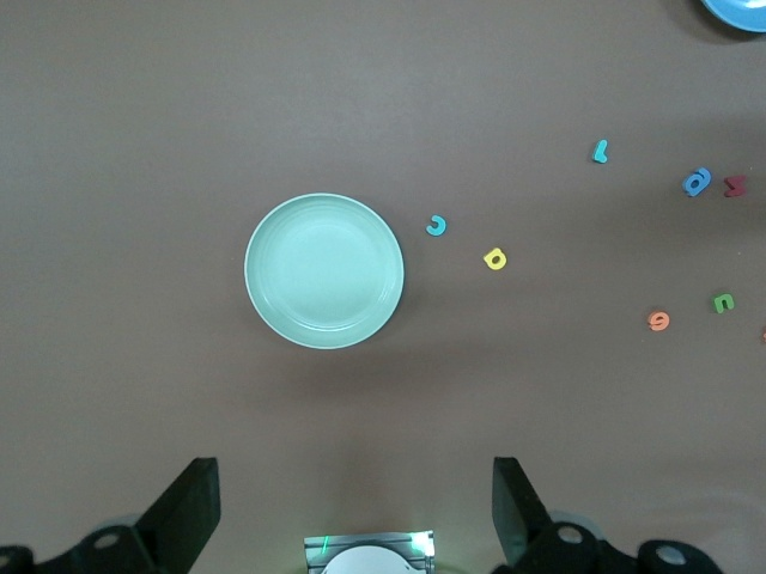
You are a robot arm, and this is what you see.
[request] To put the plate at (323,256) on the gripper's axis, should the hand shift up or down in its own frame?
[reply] up
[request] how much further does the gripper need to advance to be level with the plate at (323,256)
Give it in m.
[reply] about 0.435 m
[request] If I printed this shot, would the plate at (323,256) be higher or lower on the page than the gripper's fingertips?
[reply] higher
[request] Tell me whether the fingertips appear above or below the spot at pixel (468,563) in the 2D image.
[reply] above
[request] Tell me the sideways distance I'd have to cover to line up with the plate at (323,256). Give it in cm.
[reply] 7.1 cm to the left
